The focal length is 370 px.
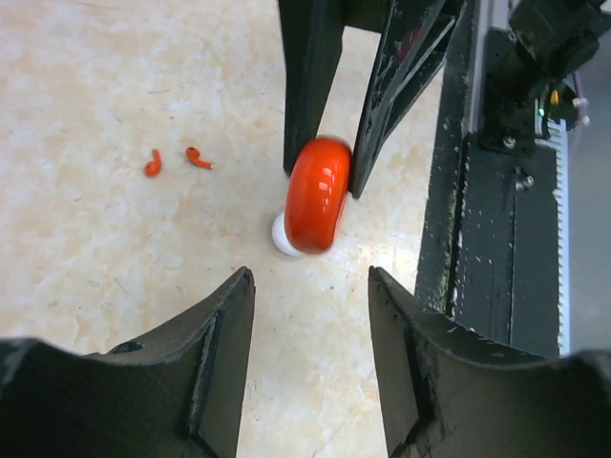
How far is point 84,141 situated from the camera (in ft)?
1.312

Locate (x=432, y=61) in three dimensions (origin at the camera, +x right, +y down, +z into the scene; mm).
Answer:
(53, -72, 159)

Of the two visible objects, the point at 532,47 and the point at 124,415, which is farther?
the point at 532,47

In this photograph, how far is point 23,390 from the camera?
34 millimetres

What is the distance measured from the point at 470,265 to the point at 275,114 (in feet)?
0.913

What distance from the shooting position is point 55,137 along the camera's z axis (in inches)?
15.65

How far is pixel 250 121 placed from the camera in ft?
1.415

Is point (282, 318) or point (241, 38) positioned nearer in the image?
point (282, 318)

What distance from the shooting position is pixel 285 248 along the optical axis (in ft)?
1.225

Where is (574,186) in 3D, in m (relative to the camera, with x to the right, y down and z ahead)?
(0.321, -0.052, 0.449)

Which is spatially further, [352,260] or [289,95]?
[352,260]

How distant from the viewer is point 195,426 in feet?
0.235

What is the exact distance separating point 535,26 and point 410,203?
0.715ft

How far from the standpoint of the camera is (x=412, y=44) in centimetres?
11.6

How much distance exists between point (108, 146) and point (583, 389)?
453 millimetres

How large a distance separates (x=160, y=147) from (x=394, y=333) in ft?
1.245

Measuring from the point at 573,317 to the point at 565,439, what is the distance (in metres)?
0.441

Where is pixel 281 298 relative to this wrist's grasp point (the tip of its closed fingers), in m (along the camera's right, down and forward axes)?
(-0.030, 0.049, 0.221)

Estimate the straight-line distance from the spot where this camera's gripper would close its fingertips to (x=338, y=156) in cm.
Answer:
4.8

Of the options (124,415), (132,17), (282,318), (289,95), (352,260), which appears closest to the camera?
(124,415)

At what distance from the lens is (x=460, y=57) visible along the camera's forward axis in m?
0.508

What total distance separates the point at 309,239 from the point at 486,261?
0.331 metres

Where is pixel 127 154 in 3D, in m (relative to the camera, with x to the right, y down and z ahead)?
(-0.198, -0.082, 0.401)

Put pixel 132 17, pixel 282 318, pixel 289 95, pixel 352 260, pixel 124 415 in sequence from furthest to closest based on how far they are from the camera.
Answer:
pixel 132 17 > pixel 352 260 > pixel 282 318 > pixel 289 95 > pixel 124 415

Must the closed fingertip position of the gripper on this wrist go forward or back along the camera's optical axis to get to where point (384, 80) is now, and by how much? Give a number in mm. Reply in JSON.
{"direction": "back", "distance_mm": 25}

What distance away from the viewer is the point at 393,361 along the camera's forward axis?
10.0 centimetres

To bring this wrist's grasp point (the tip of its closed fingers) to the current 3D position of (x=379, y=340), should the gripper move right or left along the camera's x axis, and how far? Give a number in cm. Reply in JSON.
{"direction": "right", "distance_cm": 2.2}
